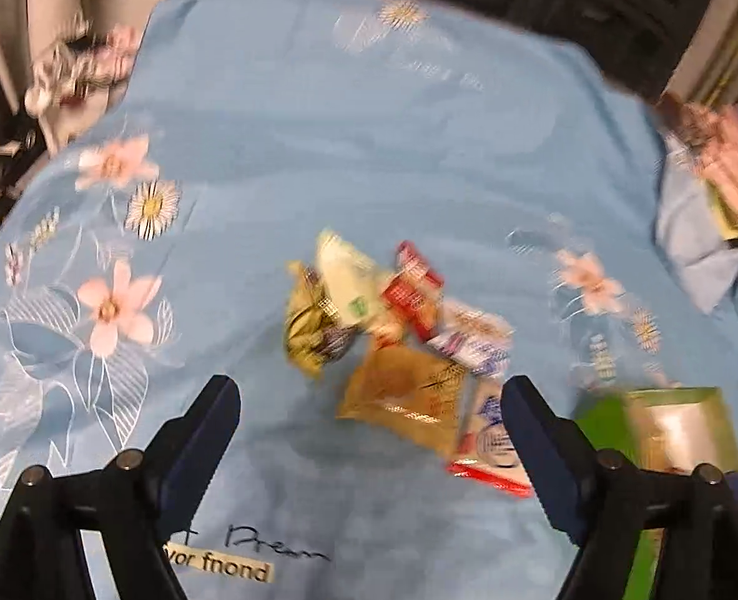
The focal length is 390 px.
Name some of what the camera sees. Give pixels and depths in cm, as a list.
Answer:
- red packet (414, 288): 32.9 cm
- pale green-and-white pouch (347, 276): 28.0 cm
- light-blue floral sheet (311, 133): 46.3 cm
- crumpled yellow-green packet (308, 325): 26.1 cm
- tan-gold packet (406, 388): 26.7 cm

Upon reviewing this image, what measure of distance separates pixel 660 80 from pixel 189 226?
160.0 cm

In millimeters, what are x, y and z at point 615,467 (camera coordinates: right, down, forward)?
(54, 38, 66)

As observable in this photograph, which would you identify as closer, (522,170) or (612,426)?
(612,426)

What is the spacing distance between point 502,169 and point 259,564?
0.546 metres

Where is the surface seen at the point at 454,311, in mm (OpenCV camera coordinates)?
(73, 10, 319)

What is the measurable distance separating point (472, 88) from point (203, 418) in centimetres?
55.7

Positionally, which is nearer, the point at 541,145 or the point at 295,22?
the point at 295,22

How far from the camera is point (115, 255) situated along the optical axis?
0.291 m

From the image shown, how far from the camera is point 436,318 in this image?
12.82 inches

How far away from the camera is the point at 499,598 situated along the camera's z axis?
20.0 cm

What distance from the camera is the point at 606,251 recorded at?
487mm

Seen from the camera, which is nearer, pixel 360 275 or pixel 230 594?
pixel 230 594

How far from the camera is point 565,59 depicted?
47.4 centimetres

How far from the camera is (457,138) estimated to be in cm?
50.7

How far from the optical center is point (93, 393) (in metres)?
0.222

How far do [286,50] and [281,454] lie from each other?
0.498 meters

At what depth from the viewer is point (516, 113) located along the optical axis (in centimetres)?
50.1
